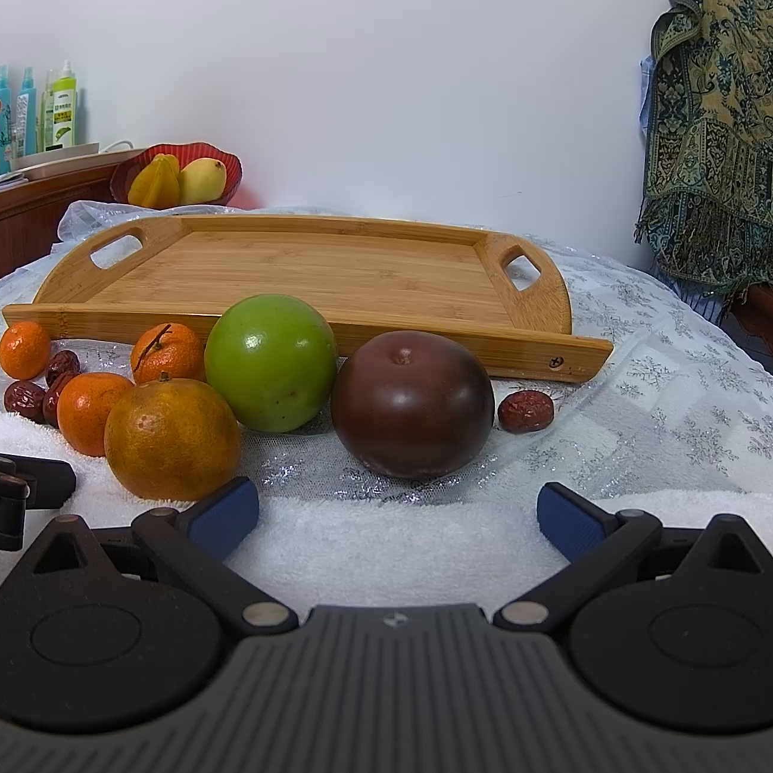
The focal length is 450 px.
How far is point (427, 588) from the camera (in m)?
0.121
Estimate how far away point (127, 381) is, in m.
0.170
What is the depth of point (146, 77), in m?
0.614
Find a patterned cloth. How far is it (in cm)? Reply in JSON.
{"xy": [728, 157], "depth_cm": 50.4}
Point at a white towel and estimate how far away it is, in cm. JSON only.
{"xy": [318, 552], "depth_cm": 13.0}
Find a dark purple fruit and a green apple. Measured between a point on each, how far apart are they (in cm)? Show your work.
Dark purple fruit: pixel (414, 399), depth ≈ 15.3 cm
Green apple: pixel (271, 348), depth ≈ 16.4 cm
Difference in the image plane ≈ 5.7 cm
Depth difference = 16.4 - 15.3 = 1.1 cm
Straight-line distance = sqrt(difference in the image plane^2 + depth difference^2) = sqrt(5.7^2 + 1.1^2) = 5.8 cm
